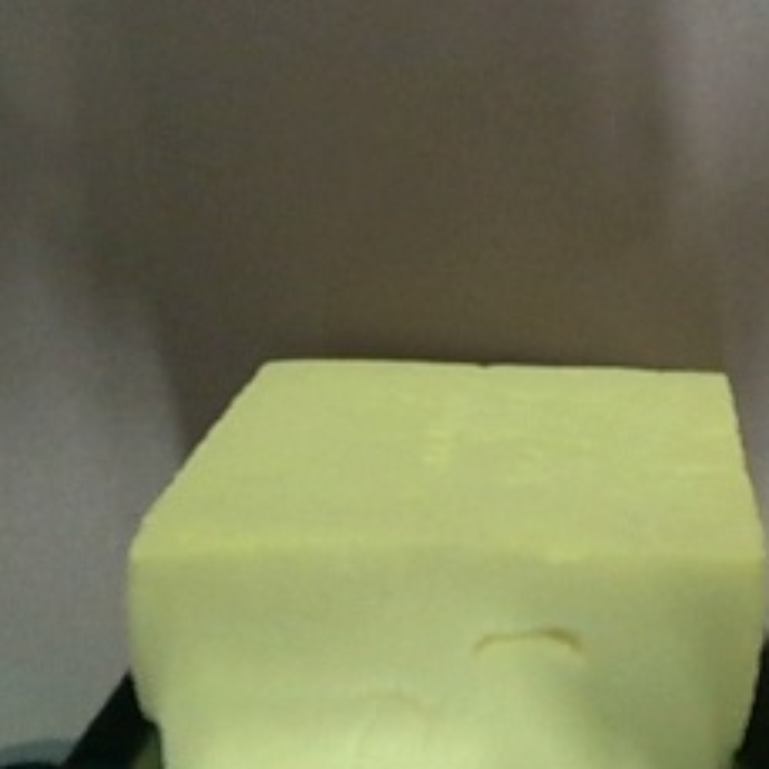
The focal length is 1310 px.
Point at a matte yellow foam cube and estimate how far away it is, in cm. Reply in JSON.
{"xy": [451, 602], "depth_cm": 12.2}
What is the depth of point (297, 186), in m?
0.175
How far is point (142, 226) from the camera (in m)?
0.180
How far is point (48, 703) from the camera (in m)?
0.203
